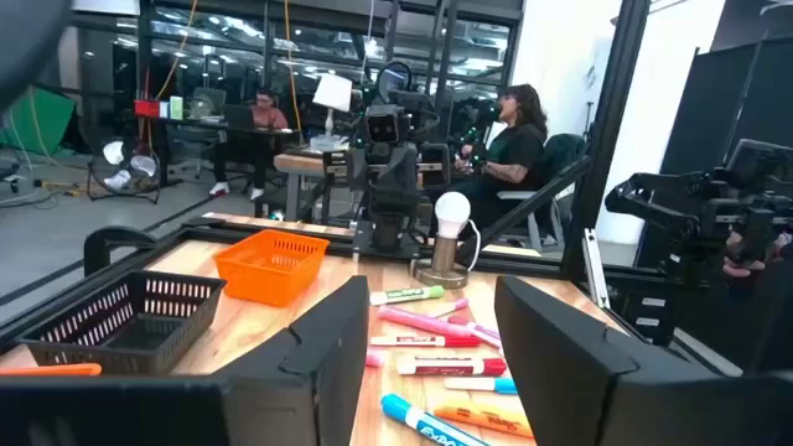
How long is a straight line from the fingertips to the red marker @ column 384, row 341?
Approximately 38.6 cm

